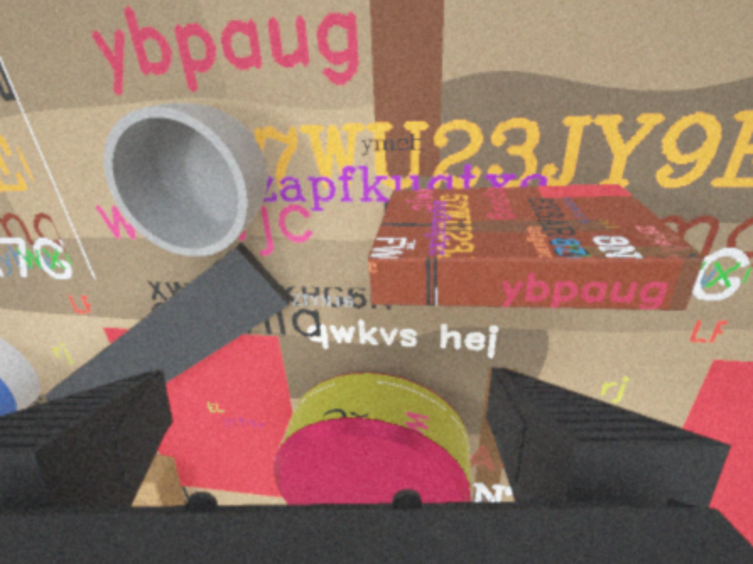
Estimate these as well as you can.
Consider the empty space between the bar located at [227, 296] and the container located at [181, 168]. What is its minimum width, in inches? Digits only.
0.3
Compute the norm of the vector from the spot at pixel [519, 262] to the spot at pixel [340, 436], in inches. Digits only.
4.0
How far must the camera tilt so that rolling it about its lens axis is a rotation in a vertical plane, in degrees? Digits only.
60
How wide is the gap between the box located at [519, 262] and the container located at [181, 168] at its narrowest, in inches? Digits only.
1.6
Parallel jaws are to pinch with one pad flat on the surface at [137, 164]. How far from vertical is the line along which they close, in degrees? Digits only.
85
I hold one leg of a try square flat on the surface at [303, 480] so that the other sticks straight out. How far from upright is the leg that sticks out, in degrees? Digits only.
0
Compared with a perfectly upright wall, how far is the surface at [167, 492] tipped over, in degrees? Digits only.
1
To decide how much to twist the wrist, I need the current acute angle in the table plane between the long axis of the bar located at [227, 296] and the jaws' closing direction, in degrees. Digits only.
37
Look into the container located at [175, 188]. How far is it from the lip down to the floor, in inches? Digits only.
0.8
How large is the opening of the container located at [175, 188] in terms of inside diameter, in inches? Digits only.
1.6
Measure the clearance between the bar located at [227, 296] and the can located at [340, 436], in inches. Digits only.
1.5
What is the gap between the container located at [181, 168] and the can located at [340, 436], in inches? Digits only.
2.9
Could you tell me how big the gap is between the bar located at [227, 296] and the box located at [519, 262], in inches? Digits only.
2.1
